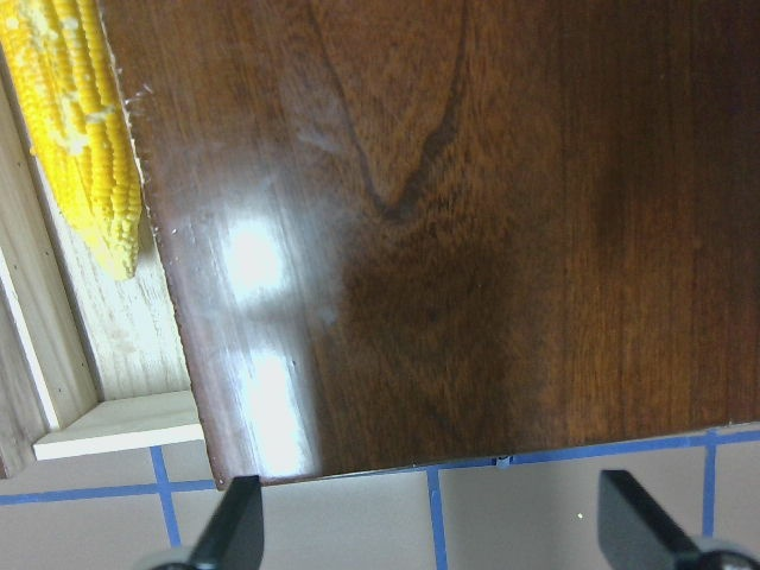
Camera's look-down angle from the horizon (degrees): 77 deg
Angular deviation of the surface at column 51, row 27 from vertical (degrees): 70 deg
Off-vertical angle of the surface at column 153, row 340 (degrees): 89 deg
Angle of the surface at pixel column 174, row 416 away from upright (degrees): 0 deg
